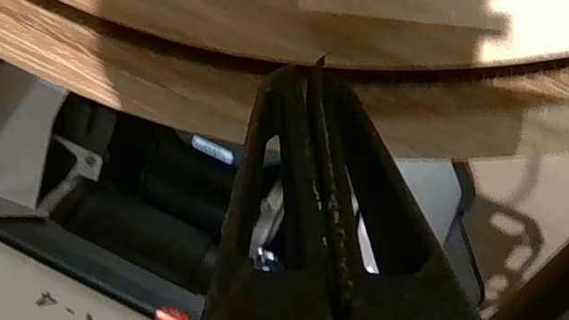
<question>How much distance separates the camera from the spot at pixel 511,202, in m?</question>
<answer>0.812</answer>
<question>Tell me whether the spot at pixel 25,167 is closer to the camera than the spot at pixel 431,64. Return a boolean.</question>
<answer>false</answer>
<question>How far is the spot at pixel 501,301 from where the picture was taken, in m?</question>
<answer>0.889</answer>
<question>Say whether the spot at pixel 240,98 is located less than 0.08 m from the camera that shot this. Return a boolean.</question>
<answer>false</answer>
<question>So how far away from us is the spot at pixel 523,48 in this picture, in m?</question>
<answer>0.130</answer>
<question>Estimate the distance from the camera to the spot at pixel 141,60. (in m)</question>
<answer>0.151</answer>
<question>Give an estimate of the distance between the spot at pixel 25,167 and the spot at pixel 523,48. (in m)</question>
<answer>0.617</answer>
